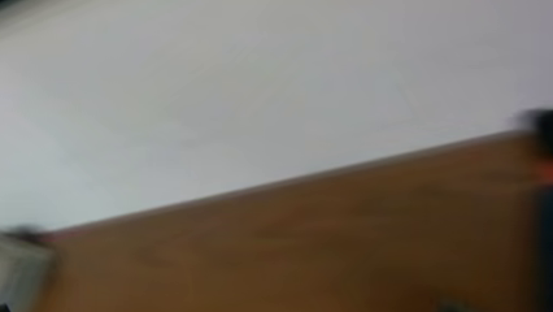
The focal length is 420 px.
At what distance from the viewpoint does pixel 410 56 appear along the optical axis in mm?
533

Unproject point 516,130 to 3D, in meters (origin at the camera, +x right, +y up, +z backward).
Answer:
(0.310, 0.032, -0.600)

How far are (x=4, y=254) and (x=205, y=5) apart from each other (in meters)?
0.56

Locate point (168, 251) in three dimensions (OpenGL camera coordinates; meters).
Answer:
(-0.171, -0.150, -0.640)

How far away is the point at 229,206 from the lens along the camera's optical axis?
68.0cm

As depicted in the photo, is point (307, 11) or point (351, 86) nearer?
point (307, 11)

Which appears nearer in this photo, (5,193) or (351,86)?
(351,86)

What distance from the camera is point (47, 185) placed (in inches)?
26.83

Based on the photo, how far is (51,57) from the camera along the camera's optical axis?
54.3 cm

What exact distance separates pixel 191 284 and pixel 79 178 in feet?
0.90

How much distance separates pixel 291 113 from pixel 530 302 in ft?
1.10

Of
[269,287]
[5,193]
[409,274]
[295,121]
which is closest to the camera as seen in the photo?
[409,274]

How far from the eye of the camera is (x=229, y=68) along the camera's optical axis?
0.55m

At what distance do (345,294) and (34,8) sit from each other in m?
0.52

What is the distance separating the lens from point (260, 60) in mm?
538

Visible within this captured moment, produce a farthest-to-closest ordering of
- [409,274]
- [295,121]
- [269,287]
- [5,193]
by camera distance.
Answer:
[5,193] > [295,121] > [269,287] > [409,274]

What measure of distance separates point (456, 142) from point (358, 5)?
0.24 metres

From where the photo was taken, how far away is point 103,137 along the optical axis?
0.62 m

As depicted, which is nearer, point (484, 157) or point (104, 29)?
point (104, 29)

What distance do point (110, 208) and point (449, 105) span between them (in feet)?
1.80

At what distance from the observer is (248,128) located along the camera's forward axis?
598mm

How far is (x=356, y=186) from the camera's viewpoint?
0.63 metres

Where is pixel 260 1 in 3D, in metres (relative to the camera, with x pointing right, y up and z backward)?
(-0.021, 0.176, -0.497)
